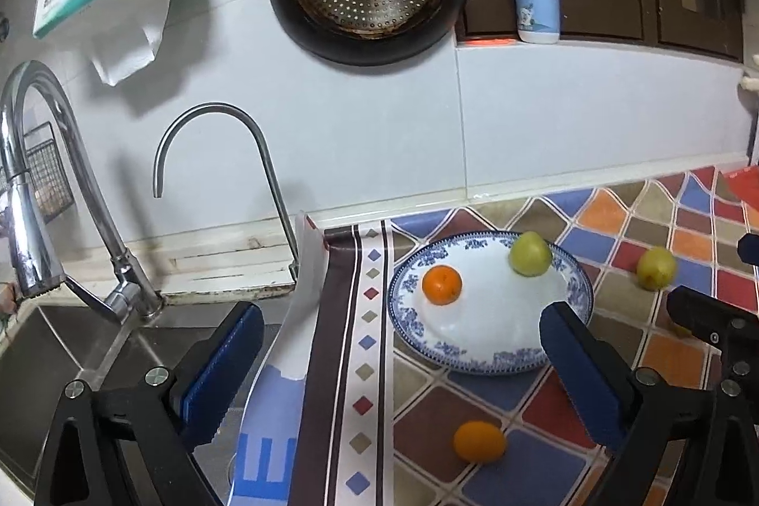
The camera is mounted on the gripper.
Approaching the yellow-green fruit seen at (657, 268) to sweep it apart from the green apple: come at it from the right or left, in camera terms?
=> Left.
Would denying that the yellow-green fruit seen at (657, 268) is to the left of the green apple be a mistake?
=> No.
